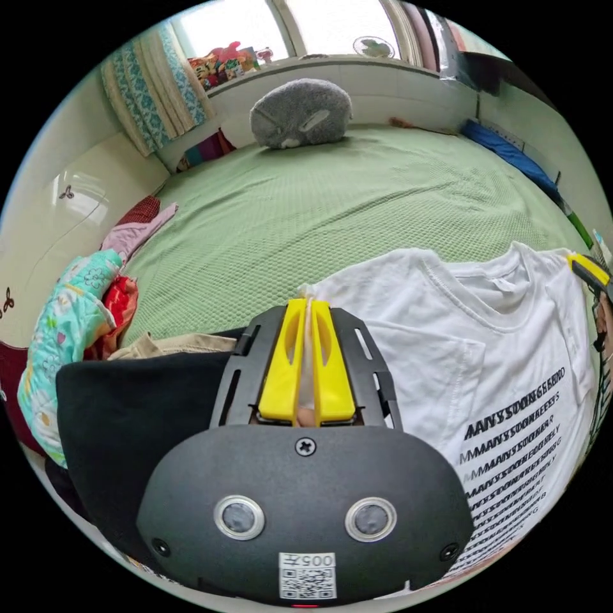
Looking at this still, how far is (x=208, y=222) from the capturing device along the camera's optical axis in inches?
18.59

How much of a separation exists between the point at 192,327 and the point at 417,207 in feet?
1.719

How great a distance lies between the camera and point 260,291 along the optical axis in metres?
0.282

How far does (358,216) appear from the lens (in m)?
0.327

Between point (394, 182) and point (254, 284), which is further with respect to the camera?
point (394, 182)

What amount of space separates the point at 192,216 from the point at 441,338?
0.783 metres

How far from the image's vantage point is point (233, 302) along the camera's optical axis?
287mm

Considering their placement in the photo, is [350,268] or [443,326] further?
[350,268]

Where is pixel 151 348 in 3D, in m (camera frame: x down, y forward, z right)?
(0.047, 0.163, -0.191)

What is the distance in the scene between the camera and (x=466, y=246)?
0.245 meters

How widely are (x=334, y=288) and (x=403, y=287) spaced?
0.316 feet

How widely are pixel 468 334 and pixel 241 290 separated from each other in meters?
0.352

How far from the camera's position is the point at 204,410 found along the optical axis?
11.4 centimetres

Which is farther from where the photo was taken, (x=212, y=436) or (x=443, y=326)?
(x=443, y=326)

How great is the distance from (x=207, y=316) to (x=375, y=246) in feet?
1.036

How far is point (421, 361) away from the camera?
0.610ft

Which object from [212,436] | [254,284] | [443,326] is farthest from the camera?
[254,284]

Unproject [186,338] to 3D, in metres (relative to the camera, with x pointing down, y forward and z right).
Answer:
(0.034, 0.187, -0.150)

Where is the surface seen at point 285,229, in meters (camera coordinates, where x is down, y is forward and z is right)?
(-0.164, 0.343, -0.049)

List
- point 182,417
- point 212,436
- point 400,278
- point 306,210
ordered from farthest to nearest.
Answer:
point 306,210 > point 400,278 > point 182,417 > point 212,436

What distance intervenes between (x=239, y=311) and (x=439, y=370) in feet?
0.972

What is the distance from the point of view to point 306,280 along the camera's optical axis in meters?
0.272

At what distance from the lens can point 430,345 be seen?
7.41 inches
